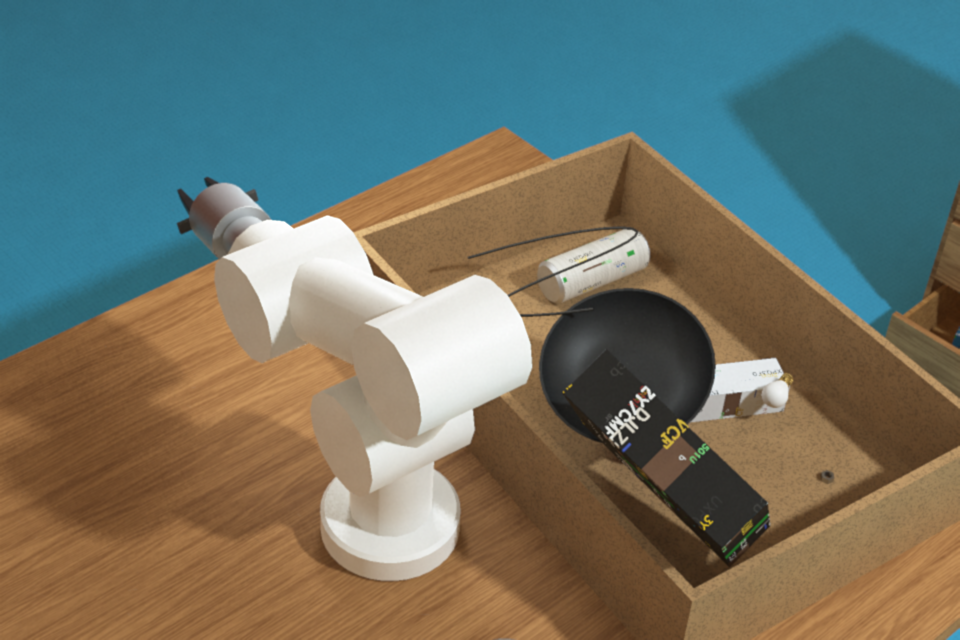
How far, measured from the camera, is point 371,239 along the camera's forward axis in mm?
1764

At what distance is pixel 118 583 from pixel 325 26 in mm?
2119

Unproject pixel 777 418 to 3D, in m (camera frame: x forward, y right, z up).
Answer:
(1.736, 0.327, -0.108)

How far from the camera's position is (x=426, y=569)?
1.545 meters

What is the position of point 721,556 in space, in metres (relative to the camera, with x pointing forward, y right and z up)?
(1.484, 0.227, -0.222)

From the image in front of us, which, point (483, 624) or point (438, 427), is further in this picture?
point (483, 624)

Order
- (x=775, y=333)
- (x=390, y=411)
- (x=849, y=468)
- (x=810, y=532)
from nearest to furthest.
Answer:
(x=390, y=411), (x=810, y=532), (x=849, y=468), (x=775, y=333)

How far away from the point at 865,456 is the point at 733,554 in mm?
299

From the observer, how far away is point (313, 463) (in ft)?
5.431

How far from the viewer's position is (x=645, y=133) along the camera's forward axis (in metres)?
3.200

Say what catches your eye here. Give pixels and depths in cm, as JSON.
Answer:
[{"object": "bulb", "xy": [777, 391], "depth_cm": 168.4}, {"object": "can", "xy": [595, 269], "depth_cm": 184.7}]

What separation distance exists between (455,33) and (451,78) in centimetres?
18.0

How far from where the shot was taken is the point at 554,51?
11.206 ft

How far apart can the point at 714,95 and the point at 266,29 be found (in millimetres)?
975

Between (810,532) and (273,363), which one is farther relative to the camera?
(273,363)

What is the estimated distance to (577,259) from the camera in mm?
1843

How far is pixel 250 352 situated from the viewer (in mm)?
1501

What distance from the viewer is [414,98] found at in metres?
3.253
